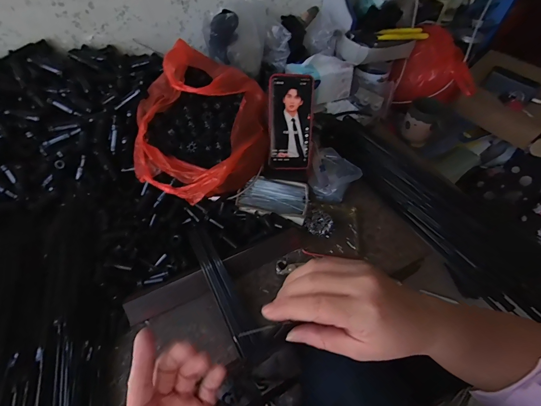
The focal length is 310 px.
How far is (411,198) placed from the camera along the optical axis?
0.60m

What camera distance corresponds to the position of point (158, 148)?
508mm

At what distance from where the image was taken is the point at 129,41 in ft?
2.25

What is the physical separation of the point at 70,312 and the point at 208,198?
0.846ft

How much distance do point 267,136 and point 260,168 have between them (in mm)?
61

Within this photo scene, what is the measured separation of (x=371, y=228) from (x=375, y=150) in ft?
0.55

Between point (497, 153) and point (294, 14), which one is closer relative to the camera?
point (294, 14)

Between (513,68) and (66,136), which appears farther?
(513,68)

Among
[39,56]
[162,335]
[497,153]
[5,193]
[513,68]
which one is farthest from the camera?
[497,153]

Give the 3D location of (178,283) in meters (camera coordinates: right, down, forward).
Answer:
(-0.136, 0.119, 0.457)

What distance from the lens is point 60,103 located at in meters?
0.55

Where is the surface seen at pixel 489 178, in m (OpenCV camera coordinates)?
(0.834, -0.093, 1.184)

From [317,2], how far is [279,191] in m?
0.60

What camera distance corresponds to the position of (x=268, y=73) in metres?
0.78

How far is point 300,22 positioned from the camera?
0.80 metres

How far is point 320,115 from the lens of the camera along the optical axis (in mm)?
780

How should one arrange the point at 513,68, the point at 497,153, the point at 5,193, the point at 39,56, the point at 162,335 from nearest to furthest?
the point at 162,335
the point at 5,193
the point at 39,56
the point at 513,68
the point at 497,153

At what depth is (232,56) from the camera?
26.58 inches

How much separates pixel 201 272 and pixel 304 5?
2.527ft

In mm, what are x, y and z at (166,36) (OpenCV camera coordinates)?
(-238, -381, 711)

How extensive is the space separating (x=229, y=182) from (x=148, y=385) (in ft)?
1.15

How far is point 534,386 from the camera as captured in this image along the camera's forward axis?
0.870ft

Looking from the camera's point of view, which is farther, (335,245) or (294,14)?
(294,14)
